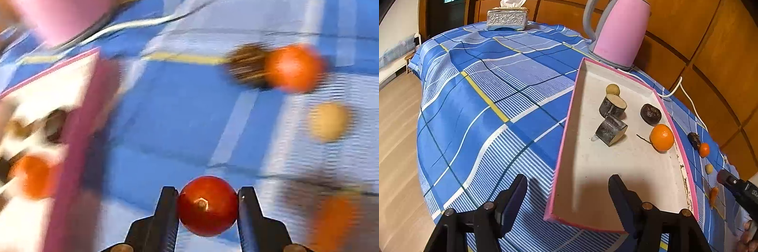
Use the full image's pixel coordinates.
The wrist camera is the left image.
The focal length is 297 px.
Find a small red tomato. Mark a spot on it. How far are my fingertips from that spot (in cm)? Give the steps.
Where the fingertips would meet: at (209, 197), depth ~ 12.9 cm
Small red tomato: at (207, 206), depth ~ 11.3 cm
Forward = object depth - fingertip depth = 11.3 - 12.9 = -1.6 cm
Right of the fingertips ~ -0.1 cm
Down from the fingertips ~ -0.1 cm
Straight-line distance = sqrt(forward**2 + right**2 + down**2) = sqrt((-1.6)**2 + (-0.1)**2 + (-0.1)**2) = 1.6 cm
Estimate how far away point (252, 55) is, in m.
0.24
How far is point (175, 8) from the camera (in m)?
0.39
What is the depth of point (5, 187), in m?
0.26
